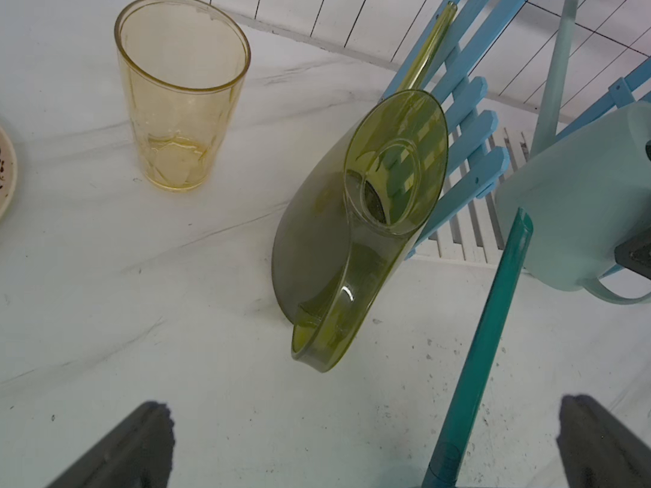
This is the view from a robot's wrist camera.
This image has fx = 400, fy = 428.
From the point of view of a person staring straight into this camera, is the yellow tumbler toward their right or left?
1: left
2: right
2
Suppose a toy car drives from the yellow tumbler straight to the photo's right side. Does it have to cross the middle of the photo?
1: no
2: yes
2
